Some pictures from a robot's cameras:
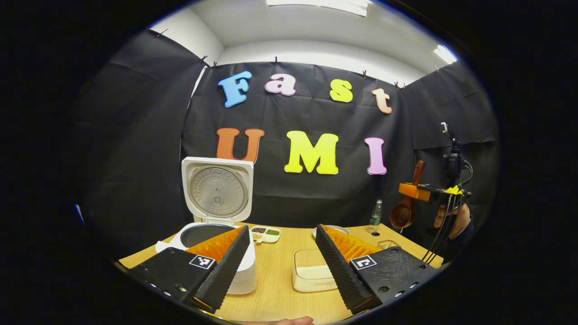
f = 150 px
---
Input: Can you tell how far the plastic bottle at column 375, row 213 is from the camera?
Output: ~0.591 metres.
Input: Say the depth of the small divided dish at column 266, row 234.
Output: ~0.585 metres.
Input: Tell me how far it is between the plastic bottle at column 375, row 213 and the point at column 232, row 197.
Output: ~0.658 metres.
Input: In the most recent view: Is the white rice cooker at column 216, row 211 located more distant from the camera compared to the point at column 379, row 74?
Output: No.
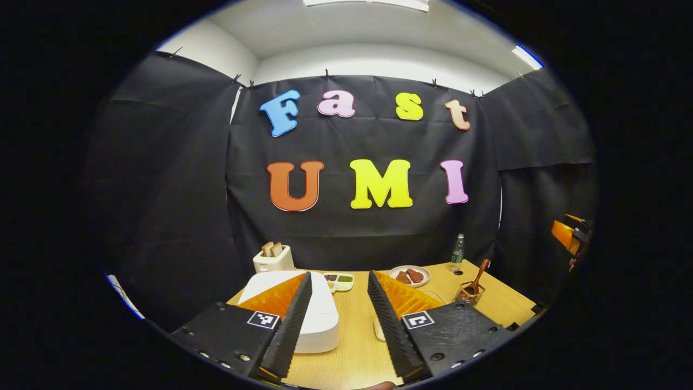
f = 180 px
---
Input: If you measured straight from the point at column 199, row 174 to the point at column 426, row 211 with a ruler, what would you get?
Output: ~1.168 metres.
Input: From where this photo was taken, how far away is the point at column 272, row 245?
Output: ~0.625 metres.
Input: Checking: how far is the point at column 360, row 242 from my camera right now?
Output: ~0.838 metres.
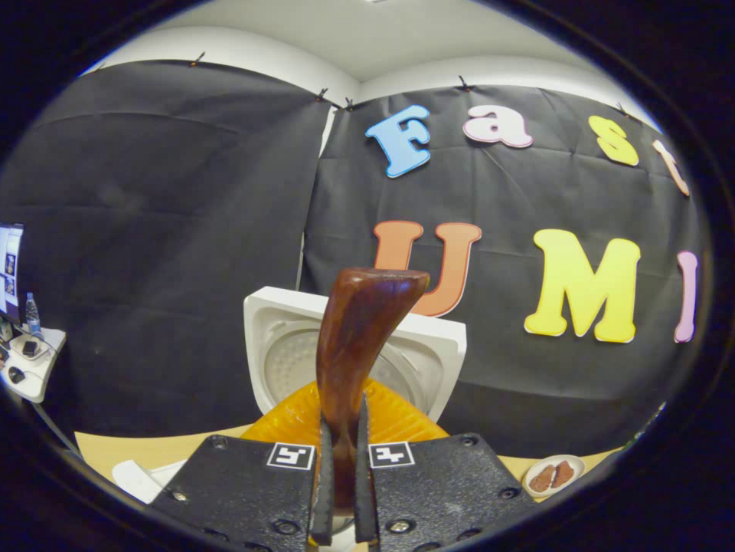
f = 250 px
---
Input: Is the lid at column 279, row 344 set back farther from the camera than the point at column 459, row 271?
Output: No.
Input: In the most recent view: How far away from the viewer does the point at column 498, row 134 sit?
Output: ~0.615 metres.
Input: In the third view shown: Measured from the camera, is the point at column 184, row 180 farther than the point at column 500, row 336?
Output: Yes.
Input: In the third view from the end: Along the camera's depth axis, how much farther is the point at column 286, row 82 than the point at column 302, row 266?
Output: ~0.484 metres.
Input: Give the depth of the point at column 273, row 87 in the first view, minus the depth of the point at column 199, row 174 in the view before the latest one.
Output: 0.251 metres.
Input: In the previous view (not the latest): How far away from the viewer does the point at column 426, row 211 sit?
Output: ~0.849 metres.
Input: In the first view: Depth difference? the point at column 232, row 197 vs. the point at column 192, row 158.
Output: ~0.057 metres.
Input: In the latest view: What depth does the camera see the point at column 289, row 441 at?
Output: ~0.071 metres.
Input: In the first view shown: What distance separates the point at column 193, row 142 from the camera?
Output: ~0.761 metres.
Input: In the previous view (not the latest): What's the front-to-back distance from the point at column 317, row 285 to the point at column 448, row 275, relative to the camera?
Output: ~0.184 metres.
